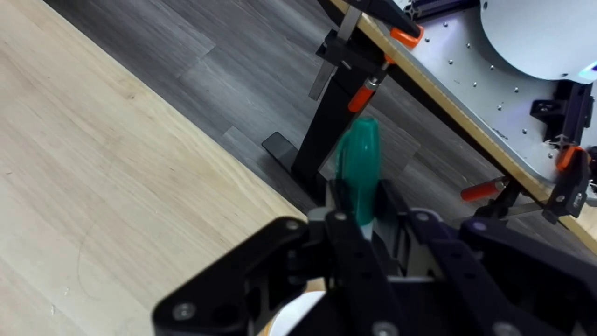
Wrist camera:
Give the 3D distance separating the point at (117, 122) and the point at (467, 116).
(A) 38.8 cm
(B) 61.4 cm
A
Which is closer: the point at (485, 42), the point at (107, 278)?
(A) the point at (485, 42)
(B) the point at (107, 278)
B
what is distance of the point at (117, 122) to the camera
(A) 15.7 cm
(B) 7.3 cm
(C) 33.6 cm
C
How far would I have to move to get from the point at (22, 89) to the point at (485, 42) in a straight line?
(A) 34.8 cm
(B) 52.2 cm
B
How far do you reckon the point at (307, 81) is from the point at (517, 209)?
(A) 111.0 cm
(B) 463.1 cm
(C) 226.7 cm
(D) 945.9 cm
A
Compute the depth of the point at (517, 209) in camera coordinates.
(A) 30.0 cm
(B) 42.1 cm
B
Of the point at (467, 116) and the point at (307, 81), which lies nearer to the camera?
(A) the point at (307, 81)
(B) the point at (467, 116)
B
